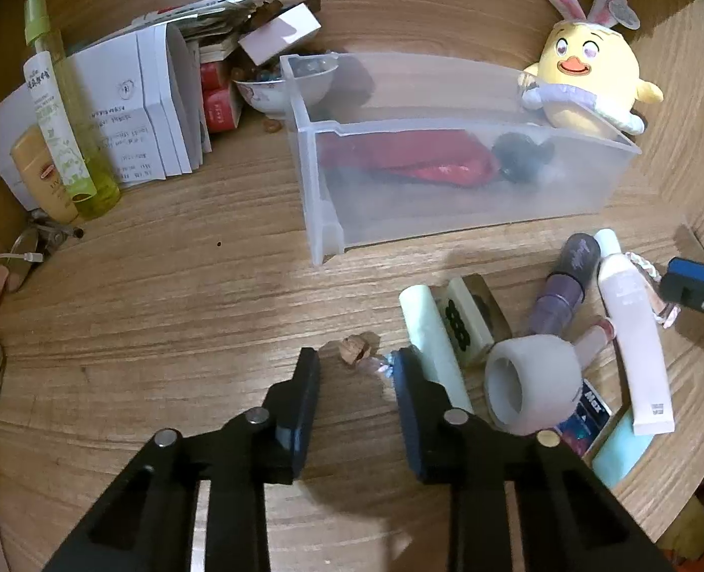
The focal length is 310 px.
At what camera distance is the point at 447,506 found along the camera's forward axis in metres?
0.094

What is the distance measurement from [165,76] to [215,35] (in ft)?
0.241

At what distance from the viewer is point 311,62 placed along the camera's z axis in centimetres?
20.3

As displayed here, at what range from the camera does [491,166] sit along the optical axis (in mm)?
141

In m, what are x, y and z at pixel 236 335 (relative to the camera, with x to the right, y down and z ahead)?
(-0.055, 0.024, 0.139)

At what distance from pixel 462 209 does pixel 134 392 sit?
201 mm

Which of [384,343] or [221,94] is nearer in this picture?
[384,343]

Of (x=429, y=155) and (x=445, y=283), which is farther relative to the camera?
(x=445, y=283)

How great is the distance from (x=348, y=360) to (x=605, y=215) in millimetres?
260

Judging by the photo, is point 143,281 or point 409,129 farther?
point 143,281

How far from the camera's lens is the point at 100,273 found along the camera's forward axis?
16.1 centimetres

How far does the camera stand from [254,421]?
7.2cm

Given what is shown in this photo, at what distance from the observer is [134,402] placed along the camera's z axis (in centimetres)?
11.4

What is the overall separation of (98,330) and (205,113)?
20.4 centimetres

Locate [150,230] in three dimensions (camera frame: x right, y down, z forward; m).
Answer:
(-0.144, -0.039, 0.185)

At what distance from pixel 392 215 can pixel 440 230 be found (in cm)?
3.8

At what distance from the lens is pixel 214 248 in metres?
0.173

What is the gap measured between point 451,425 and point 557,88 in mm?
384

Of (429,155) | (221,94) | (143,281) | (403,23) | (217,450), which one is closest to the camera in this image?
(217,450)

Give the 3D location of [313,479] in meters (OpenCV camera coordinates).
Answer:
(-0.015, 0.074, 0.102)

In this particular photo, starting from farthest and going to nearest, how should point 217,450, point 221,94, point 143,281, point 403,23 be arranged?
point 403,23, point 221,94, point 143,281, point 217,450

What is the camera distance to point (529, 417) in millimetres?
87

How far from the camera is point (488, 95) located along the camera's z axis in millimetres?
255
